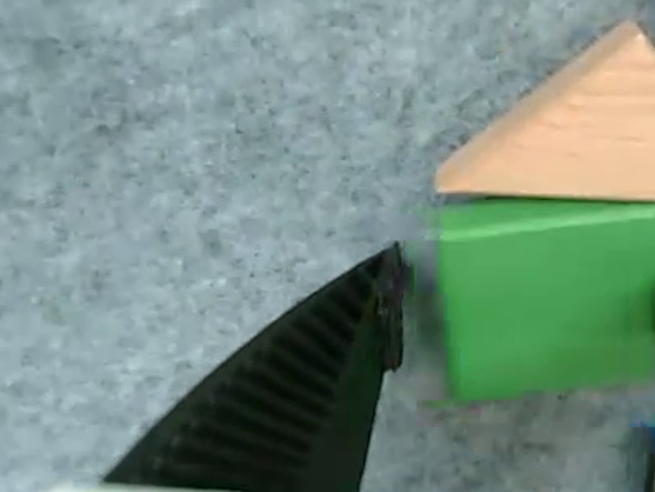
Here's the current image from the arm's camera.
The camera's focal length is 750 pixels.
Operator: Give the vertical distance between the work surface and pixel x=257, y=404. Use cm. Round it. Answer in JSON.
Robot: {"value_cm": 3}
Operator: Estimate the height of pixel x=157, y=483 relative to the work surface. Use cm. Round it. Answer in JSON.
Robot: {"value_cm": 5}
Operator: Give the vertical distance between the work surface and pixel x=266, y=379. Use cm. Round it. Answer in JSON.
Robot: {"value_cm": 3}
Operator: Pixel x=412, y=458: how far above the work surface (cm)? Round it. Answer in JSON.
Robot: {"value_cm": 0}
